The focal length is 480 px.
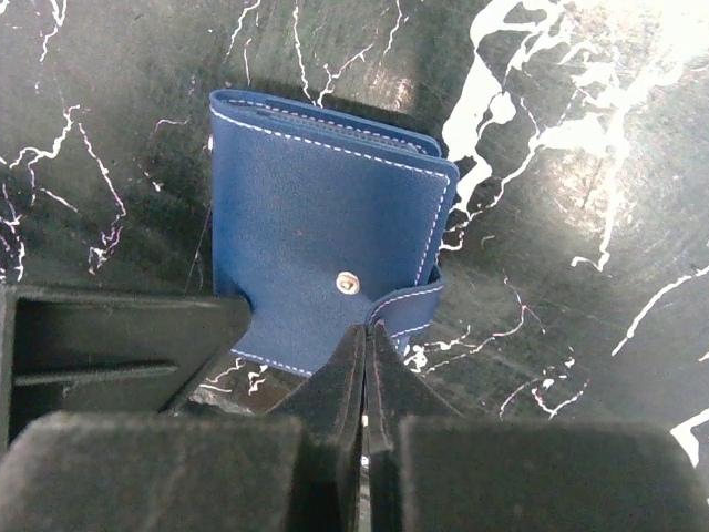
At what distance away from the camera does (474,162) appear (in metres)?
0.15

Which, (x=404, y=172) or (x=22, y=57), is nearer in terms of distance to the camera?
(x=404, y=172)

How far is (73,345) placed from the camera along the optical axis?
13.8 cm

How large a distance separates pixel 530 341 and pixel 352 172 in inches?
3.84

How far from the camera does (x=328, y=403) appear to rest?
83mm

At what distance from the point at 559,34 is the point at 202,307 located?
5.38 inches

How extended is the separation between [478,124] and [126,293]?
11.8 cm

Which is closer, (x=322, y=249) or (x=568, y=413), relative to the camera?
(x=322, y=249)

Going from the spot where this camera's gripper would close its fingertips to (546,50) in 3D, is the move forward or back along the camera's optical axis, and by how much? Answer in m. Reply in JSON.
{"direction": "back", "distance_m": 0.021}

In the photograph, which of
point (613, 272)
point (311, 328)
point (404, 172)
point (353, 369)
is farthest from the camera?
point (311, 328)

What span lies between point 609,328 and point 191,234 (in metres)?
0.16

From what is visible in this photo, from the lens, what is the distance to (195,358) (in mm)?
165

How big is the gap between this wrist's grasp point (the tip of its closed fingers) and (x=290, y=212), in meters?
0.04

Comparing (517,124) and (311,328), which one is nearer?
(517,124)

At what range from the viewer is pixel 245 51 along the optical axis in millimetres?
149

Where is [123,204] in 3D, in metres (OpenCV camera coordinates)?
(-0.091, -0.024, 0.193)

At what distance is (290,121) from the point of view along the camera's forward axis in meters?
0.14

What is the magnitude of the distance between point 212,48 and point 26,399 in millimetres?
113

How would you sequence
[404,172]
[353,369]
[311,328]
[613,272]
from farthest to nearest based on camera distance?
[311,328], [613,272], [404,172], [353,369]

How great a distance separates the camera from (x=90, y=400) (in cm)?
14.1

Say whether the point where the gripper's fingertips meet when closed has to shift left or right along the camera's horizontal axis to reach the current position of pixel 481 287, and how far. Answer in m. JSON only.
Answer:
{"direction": "right", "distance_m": 0.049}

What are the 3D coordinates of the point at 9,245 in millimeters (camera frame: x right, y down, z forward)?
(-156, -9, 221)

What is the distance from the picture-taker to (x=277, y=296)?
17.5cm

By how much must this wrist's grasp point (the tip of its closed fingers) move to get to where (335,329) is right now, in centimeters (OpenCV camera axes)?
(-0.5, 0.4, 2.8)

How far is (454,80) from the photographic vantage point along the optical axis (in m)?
0.14

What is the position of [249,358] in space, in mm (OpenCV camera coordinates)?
(-42, 38, 196)
